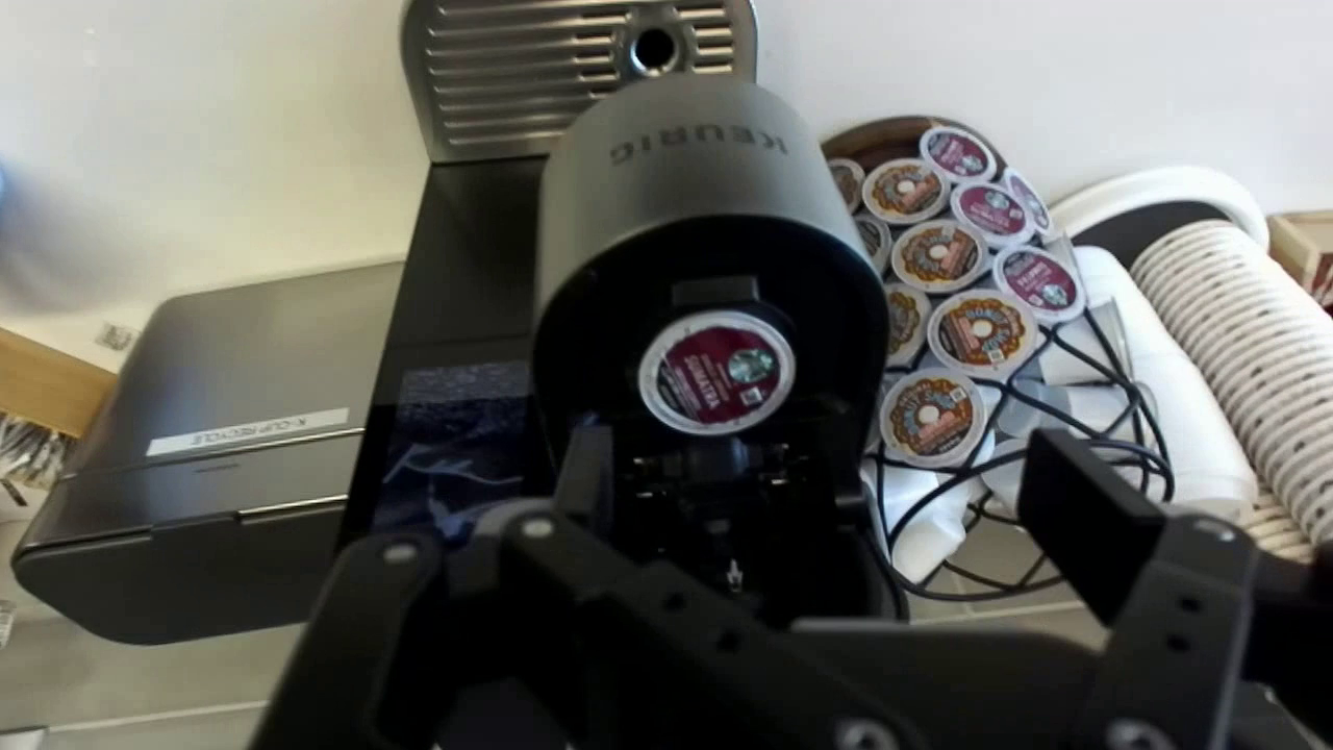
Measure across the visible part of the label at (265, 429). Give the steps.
Physical span ≈ 12.0 cm
Endpoints: (148, 448), (347, 416)
Apparent span = √((347 − 148)² + (448 − 416)²) = 202 px
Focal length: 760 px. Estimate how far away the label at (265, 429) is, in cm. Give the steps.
Distance = focal length × physical span / apparent span = 760 × 12.0 / 202 = 45.1 cm
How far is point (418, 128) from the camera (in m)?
0.492
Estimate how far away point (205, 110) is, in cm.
47.1
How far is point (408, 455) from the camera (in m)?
0.309
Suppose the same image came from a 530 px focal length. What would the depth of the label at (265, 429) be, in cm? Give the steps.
Distance = focal length × physical span / apparent span = 530 × 12.0 / 202 = 31.5 cm
